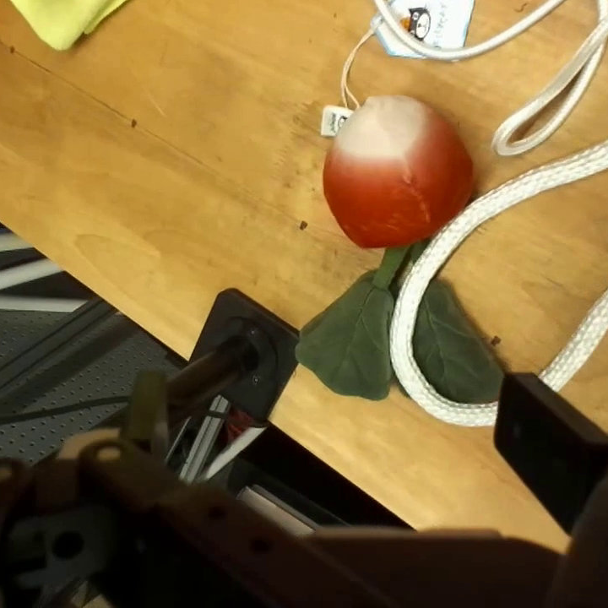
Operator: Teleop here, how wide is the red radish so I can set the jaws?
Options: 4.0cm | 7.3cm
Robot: 7.3cm
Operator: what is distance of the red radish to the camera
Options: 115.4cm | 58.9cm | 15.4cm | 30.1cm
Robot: 30.1cm
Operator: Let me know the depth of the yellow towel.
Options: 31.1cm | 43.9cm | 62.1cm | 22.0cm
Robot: 43.9cm
